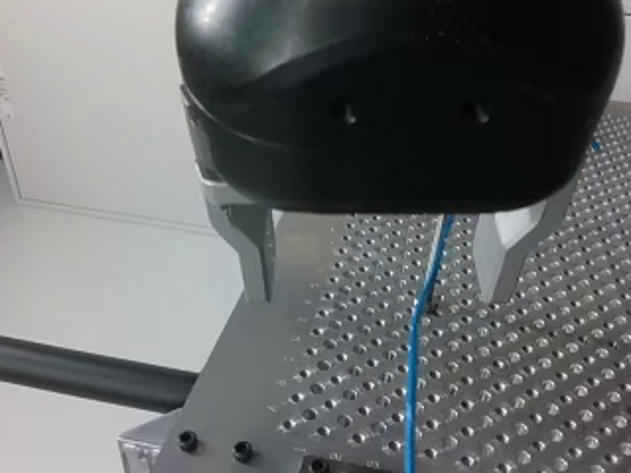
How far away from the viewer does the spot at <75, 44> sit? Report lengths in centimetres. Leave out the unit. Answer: 145
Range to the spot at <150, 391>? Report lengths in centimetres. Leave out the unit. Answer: 40
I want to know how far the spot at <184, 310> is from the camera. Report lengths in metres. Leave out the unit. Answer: 1.44
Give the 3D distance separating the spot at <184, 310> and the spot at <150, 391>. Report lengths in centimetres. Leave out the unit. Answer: 107
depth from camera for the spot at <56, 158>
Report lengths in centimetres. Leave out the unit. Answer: 165
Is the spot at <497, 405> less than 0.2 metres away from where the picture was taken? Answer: no
